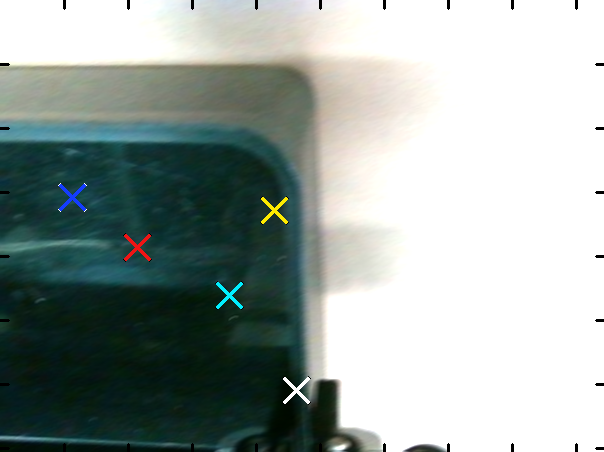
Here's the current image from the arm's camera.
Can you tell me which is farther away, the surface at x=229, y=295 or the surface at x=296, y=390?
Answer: surface at x=229, y=295
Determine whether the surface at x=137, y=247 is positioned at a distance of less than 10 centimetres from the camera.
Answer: no
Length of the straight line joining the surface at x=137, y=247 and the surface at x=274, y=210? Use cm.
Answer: 6.2
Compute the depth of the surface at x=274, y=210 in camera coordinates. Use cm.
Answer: 19.5
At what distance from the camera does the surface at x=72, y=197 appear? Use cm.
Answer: 20.3
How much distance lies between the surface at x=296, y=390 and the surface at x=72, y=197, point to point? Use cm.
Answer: 12.4
